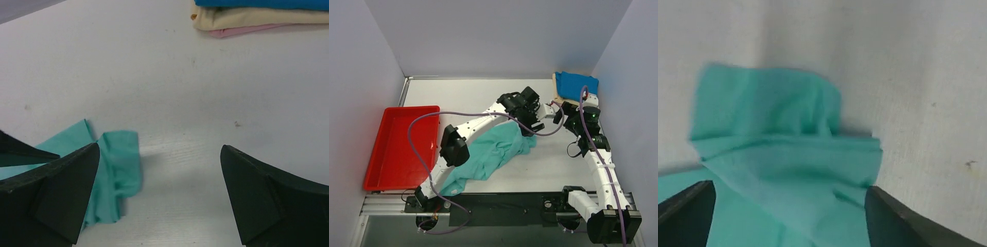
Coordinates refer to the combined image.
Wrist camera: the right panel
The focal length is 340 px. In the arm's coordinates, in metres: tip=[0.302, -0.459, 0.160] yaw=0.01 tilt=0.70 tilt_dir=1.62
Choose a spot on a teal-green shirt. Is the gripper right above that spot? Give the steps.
Teal-green shirt: pixel (775, 141)
Going straight down, the gripper lands at: (801, 144)
Offset right in the picture ≈ -0.022 m
Offset up in the picture ≈ 0.002 m
Picture right, in the arm's axes = (cos(yaw), sin(yaw)) = (cos(0.01), sin(0.01)) = (1.000, 0.010)
Picture up, in the arm's axes = (-sin(yaw), cos(yaw)) = (-0.010, 1.000)
Move = offset right * picture right + offset up * picture up = -0.022 * (1.000, 0.010) + 0.002 * (-0.010, 1.000) = (-0.022, 0.002) m
Target = tip + move = (0.302, -0.459) + (-0.022, 0.002) = (0.280, -0.457) m
Distance to move = sqrt((-0.022)^2 + 0.002^2) = 0.022 m
Lined up (within 0.02 m)? 0.022 >= 0.02, so no
